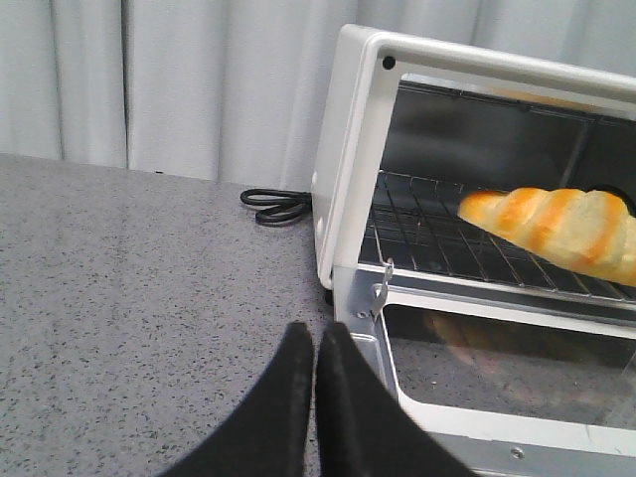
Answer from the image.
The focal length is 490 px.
(1) Report fingertip-to-bread range. Measure in inches. Reply in plain English.
Solution: 10.7 inches in a straight line.
